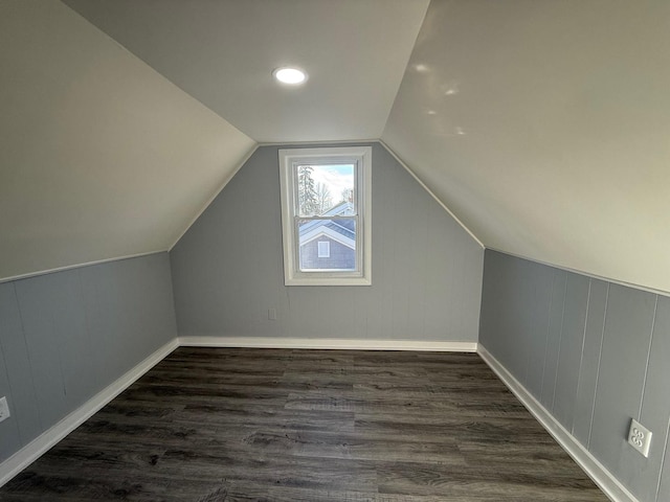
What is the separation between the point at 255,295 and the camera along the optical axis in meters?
2.93

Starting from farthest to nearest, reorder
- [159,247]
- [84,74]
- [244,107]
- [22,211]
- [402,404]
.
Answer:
[159,247] → [402,404] → [244,107] → [22,211] → [84,74]

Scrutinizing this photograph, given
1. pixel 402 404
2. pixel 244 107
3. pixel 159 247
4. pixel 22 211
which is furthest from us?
pixel 159 247

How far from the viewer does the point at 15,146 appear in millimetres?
1048

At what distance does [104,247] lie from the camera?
6.65 ft

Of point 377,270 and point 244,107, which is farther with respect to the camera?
point 377,270

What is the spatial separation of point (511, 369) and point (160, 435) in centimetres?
259

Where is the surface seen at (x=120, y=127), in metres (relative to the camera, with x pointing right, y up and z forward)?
(-1.01, 0.59, 1.34)

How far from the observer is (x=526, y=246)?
6.36ft

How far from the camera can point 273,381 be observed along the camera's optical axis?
2.40 meters

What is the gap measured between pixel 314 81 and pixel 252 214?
1643 mm

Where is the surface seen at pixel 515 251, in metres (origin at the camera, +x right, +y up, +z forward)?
(1.39, 0.00, 2.17)

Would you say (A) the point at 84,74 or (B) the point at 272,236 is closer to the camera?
(A) the point at 84,74

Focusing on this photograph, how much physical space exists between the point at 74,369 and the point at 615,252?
3148 mm

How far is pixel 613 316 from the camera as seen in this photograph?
1.42 m

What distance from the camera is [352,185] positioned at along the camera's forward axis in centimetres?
280

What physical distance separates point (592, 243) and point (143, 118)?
7.26ft

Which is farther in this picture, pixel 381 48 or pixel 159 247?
pixel 159 247

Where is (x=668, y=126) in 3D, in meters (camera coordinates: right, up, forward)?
(0.74, 0.28, 0.63)

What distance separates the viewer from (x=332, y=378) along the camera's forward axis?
95.5 inches

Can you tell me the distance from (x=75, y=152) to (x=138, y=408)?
1813 mm

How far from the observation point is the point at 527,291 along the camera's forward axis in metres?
2.09

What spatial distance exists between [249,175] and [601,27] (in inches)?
102
